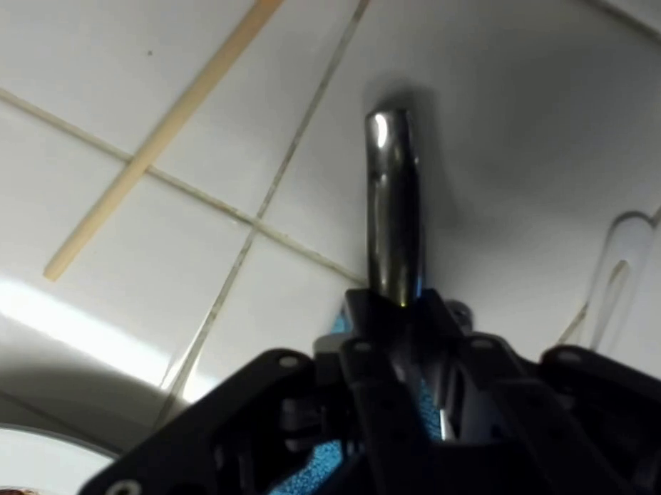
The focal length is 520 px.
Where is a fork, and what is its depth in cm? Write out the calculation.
Pixel: (395, 214)
Edges: (391, 107), (396, 304)
Span in the image = √((396 - 391)² + (304 - 107)²) = 197 px
Real span ≈ 6.0 cm
Depth = focal length × real span / span in the image = 520 × 6.0 / 197 = 15.8 cm
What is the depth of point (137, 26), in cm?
16.0
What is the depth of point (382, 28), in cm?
15.3
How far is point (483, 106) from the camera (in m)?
0.157
